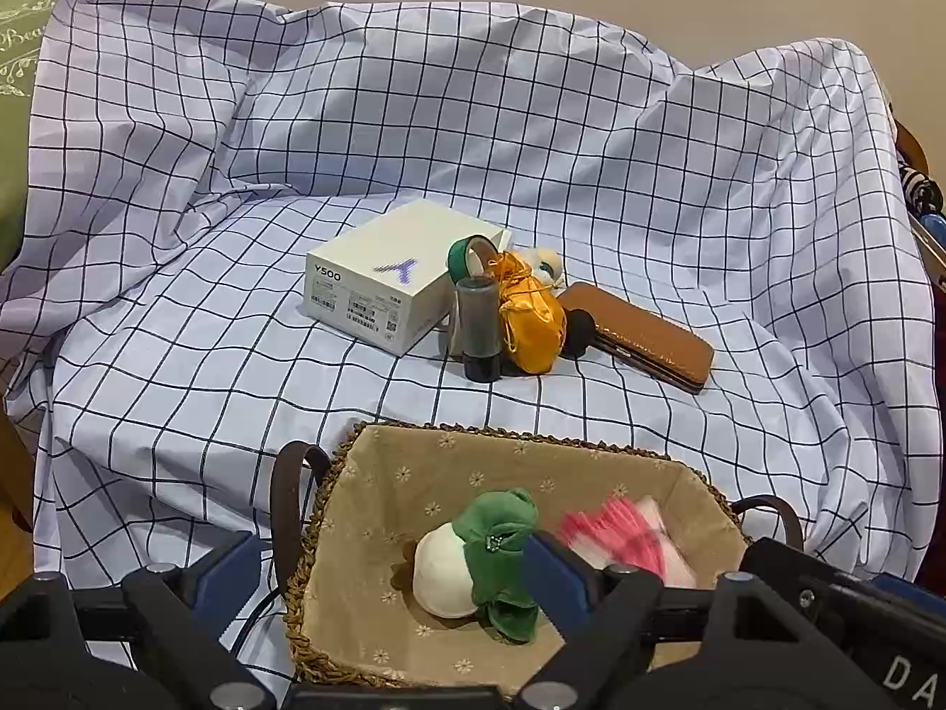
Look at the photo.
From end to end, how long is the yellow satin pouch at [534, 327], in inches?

3.4 inches

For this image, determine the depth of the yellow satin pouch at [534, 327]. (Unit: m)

0.348 meters

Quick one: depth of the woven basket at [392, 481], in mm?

325 millimeters

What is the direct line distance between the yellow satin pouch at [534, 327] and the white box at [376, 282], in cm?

11.2 centimeters

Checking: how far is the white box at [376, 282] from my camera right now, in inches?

14.1 inches

